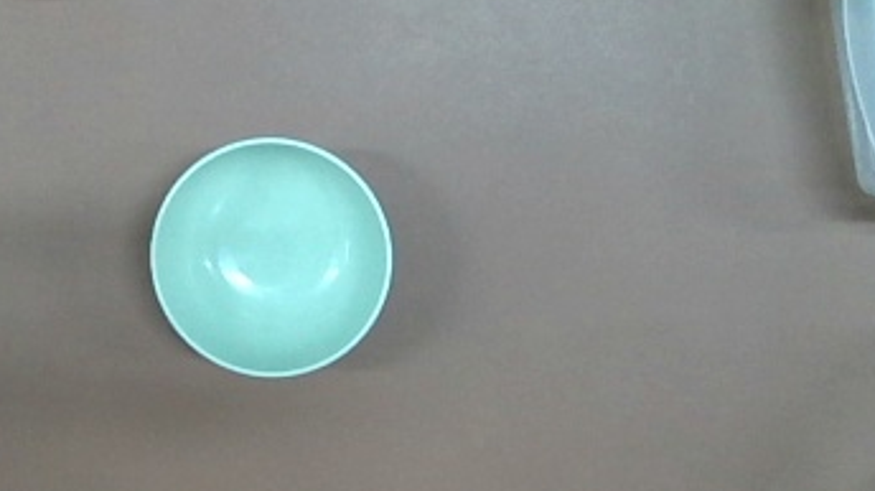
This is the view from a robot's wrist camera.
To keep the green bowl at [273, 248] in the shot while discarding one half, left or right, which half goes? right
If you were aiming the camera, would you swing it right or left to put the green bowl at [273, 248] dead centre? left
